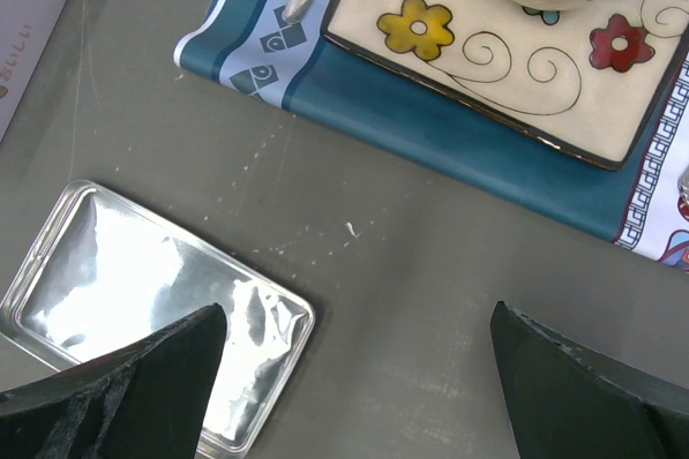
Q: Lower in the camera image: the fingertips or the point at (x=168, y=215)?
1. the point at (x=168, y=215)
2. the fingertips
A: 2
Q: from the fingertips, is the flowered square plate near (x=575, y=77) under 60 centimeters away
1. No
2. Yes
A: 2
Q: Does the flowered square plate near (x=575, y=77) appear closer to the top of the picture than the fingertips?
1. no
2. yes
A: 2
